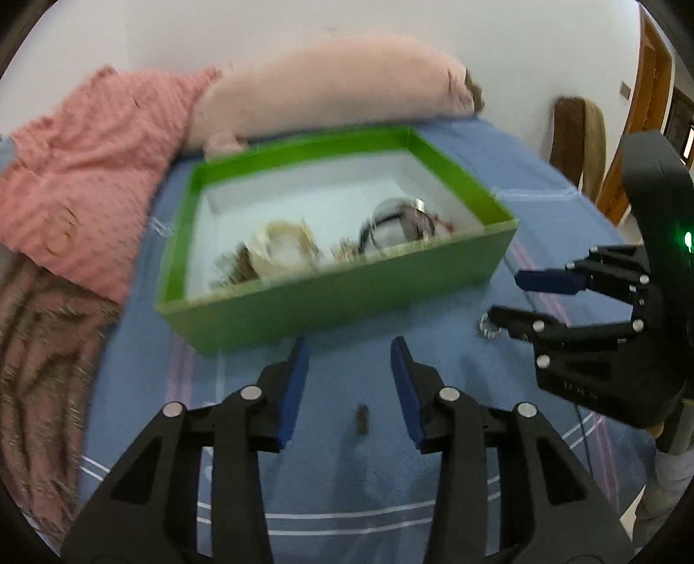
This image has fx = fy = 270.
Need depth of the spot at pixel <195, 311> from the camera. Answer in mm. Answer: 145
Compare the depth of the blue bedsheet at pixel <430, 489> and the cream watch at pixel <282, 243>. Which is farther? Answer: cream watch
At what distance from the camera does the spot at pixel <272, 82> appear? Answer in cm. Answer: 38.1
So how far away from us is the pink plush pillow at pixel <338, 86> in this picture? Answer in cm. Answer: 39.5
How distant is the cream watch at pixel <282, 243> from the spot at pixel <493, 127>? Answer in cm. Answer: 64.8
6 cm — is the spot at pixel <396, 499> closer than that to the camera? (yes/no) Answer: no
